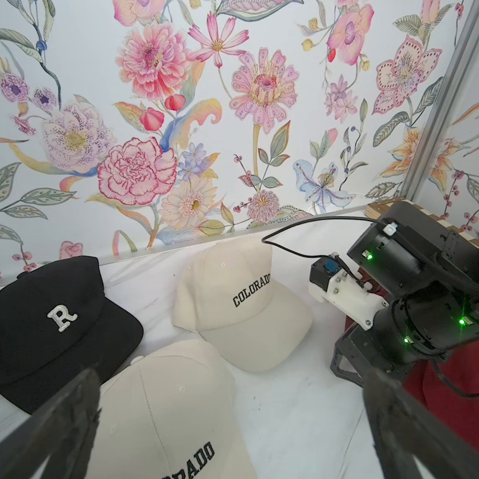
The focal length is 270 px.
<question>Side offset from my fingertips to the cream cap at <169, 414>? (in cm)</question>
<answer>5.9 centimetres left</answer>
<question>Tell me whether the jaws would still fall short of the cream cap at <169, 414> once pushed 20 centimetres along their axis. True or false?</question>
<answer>False</answer>
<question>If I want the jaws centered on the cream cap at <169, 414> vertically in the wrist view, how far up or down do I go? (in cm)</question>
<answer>16.2 centimetres down</answer>
